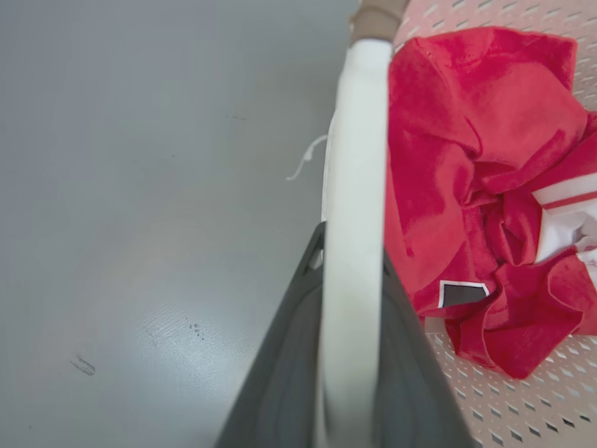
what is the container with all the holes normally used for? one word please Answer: storage
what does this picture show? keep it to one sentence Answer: a close view from above of a gripper at a white bar beside a perforated pink basket holding red and white fabric.
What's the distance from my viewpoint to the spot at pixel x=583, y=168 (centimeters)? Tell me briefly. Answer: Close to 12.8 centimeters.
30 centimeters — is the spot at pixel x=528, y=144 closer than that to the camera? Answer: Yes
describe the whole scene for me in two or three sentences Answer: a pale pink basket full of holes sits on a smooth grey surface, with crumpled red and white fabric inside it. a white rounded bar runs down the middle of the view, with dark gripper fingers around it near the bottom. the grey surface has a few small dark scuff marks.
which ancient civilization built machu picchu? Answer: machu picchu was built by the inca.
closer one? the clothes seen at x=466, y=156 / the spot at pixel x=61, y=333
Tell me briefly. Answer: The clothes seen at x=466, y=156, I think.
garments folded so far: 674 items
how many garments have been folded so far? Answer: 674 items have been folded so far.
